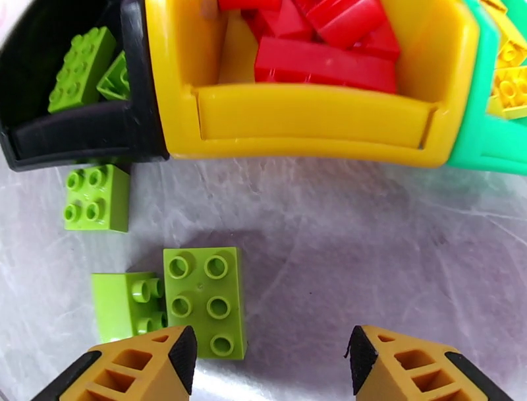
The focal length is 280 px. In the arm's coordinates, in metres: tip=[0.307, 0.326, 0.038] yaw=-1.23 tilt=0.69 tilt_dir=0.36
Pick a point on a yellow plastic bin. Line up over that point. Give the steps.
Yellow plastic bin: at (316, 122)
Going straight down, the gripper lands at: (276, 322)
Gap right in the image ~ 0.015 m
Gap up in the image ~ 0.078 m
Image right, in the arm's axes = (cos(yaw), sin(yaw)) = (cos(-1.23), sin(-1.23)) = (0.334, -0.942)
Image up, in the arm's axes = (-sin(yaw), cos(yaw)) = (0.942, 0.334)
Move = gap right * image right + gap up * image up = 0.015 * (0.334, -0.942) + 0.078 * (0.942, 0.334) = (0.078, 0.012) m
Target = tip + move = (0.307, 0.326) + (0.078, 0.012) = (0.385, 0.338) m
Distance to move = sqrt(0.078**2 + 0.012**2) = 0.079 m
Already lined up (within 0.02 m)? 0.079 >= 0.02, so no
